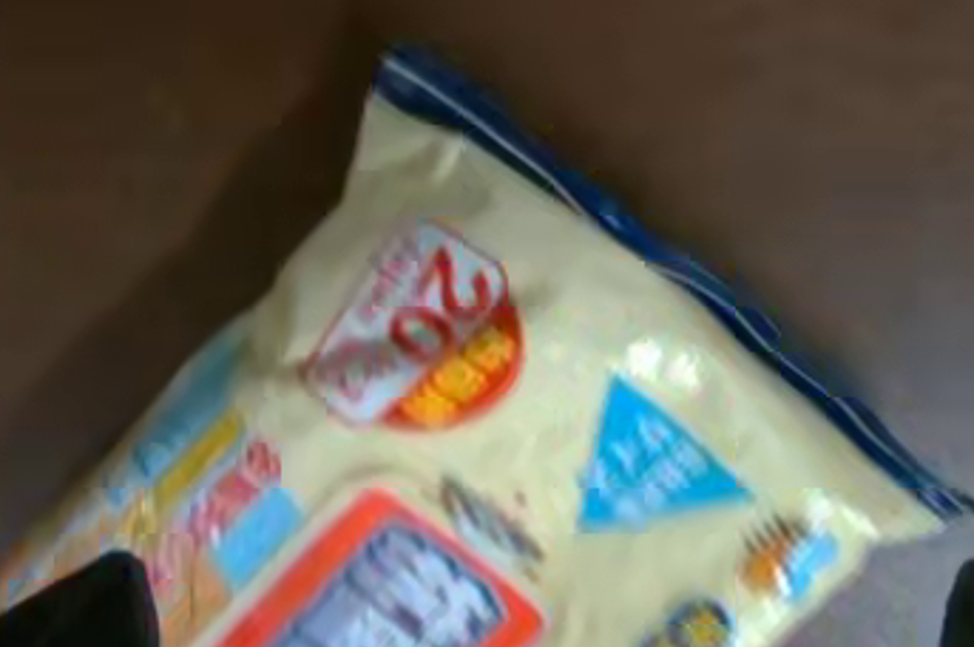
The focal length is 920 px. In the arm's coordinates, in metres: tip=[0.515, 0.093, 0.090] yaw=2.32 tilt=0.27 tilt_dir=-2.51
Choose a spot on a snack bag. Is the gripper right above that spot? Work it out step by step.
Snack bag: pixel (495, 503)
Where the gripper would land: (535, 429)
Error right in the image ≈ -0.006 m
Error up in the image ≈ -0.012 m
Image right, in the arm's axes = (cos(yaw), sin(yaw)) = (cos(2.32), sin(2.32)) = (-0.681, 0.732)
Image up, in the arm's axes = (-sin(yaw), cos(yaw)) = (-0.732, -0.681)
Move = error right * image right + error up * image up = -0.006 * (-0.681, 0.732) + (-0.012) * (-0.732, -0.681) = (0.013, 0.004) m
Target = tip + move = (0.515, 0.093) + (0.013, 0.004) = (0.528, 0.097) m
Distance to move = sqrt(0.013^2 + 0.004^2) = 0.014 m
Lined up (within 0.02 m)? 0.014 < 0.02, so yes
